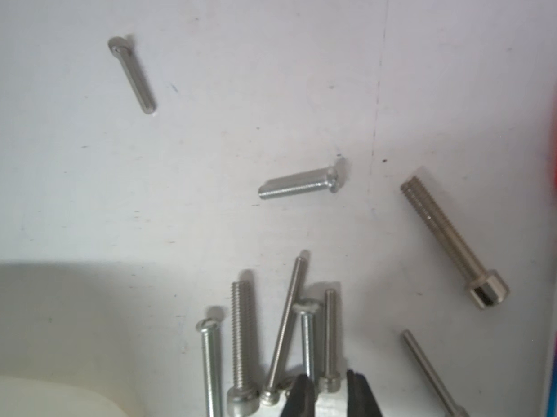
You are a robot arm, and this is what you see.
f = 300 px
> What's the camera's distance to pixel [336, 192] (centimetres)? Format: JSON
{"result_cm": 11.6}
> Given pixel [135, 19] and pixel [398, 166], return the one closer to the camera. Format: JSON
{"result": "pixel [398, 166]"}
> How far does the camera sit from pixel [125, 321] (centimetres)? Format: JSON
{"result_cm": 15.3}
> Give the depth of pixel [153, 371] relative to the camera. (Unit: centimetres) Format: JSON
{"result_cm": 14.6}
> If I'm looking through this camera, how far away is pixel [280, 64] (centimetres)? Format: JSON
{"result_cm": 13.0}
